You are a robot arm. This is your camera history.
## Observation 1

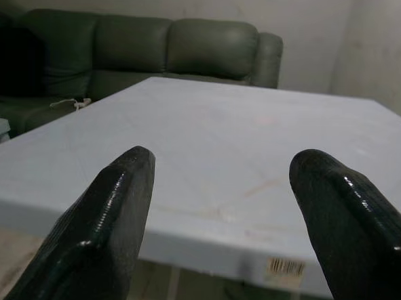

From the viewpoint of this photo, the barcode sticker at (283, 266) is 9.0in away.
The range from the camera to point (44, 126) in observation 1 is 18.1in.
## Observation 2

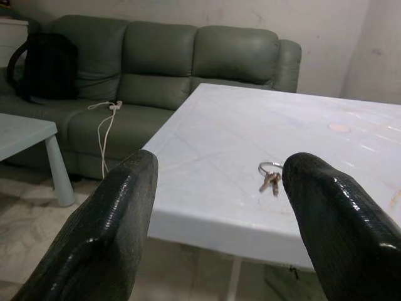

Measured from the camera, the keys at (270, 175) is 13.4in away.
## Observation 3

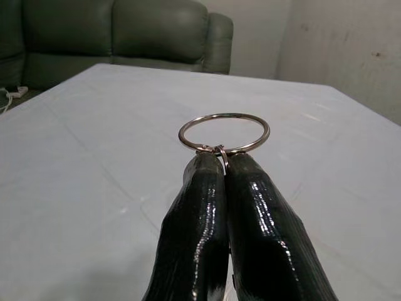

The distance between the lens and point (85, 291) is 6.2in.
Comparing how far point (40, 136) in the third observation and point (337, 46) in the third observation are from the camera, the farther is point (337, 46) in the third observation.
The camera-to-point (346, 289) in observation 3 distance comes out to 7.0in.
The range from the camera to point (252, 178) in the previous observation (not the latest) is 13.0in.
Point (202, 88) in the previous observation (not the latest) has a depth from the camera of 33.7in.
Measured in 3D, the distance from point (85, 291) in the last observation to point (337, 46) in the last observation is 45.9in.
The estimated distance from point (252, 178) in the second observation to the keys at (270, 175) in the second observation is 1.1in.
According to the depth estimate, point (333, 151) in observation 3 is 15.1in from the camera.
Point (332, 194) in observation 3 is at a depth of 11.1in.
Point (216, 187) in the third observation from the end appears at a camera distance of 12.6in.
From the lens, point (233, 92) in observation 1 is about 33.9in away.
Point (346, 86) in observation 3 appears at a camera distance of 36.8in.
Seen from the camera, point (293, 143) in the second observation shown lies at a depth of 18.3in.
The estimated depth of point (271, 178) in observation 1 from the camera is 13.9in.
